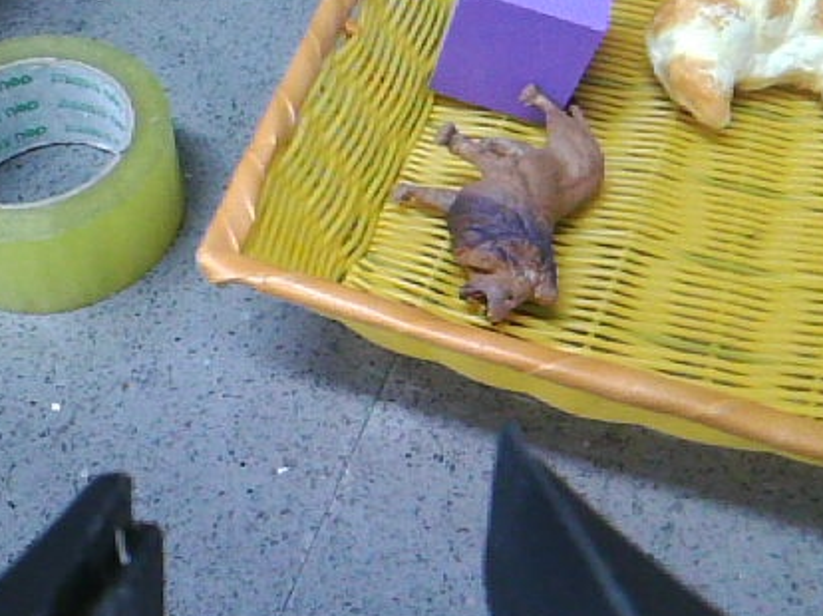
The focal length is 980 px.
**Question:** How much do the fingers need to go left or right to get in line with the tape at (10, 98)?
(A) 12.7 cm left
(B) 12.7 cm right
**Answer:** A

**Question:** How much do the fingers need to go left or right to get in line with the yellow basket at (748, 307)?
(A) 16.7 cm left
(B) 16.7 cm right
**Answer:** B

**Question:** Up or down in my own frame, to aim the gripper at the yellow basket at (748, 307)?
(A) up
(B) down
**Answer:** B

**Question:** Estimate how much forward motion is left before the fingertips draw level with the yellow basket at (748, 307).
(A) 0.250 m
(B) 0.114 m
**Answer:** A

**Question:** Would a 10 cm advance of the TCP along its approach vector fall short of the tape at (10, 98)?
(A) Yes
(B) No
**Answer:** A

